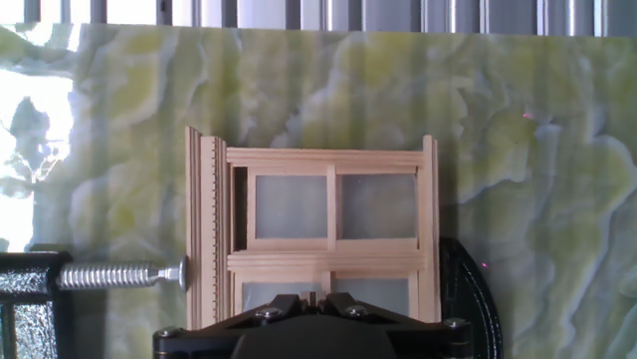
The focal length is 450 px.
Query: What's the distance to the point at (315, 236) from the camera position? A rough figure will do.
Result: 27 centimetres
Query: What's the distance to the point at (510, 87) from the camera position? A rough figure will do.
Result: 28 centimetres
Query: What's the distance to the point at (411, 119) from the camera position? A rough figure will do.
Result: 28 centimetres
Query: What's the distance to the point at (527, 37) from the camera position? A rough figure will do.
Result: 28 centimetres
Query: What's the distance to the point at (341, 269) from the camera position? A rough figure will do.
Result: 26 centimetres
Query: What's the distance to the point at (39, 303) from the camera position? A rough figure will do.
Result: 24 centimetres
